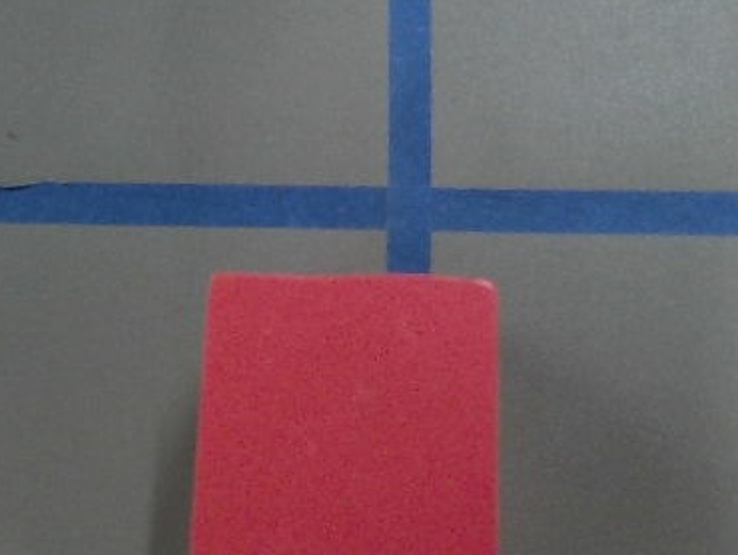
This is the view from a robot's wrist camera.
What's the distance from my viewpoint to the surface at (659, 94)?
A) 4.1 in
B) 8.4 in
B)
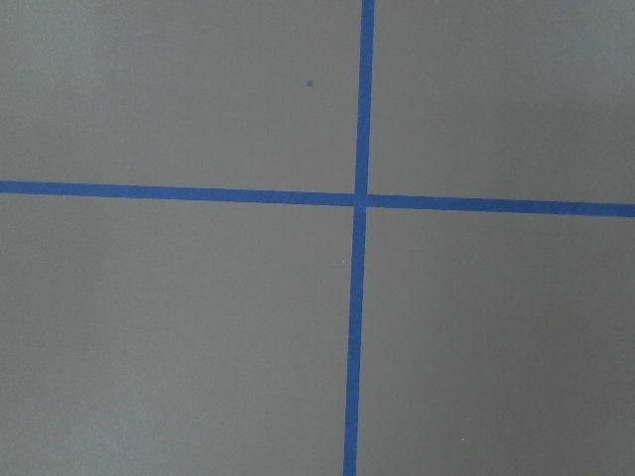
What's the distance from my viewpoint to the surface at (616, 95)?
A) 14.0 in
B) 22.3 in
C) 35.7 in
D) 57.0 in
A)
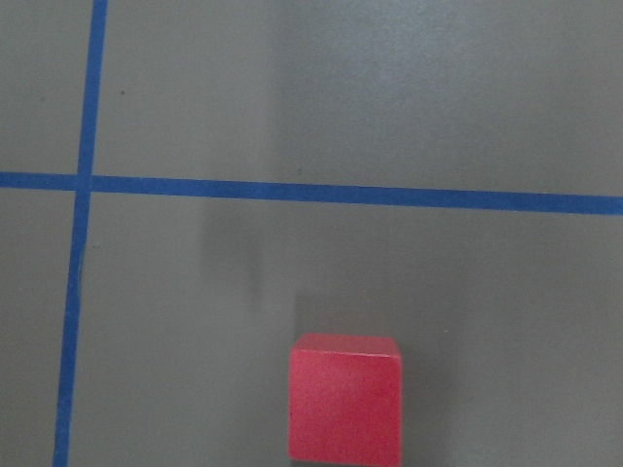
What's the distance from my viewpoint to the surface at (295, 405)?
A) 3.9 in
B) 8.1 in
B)
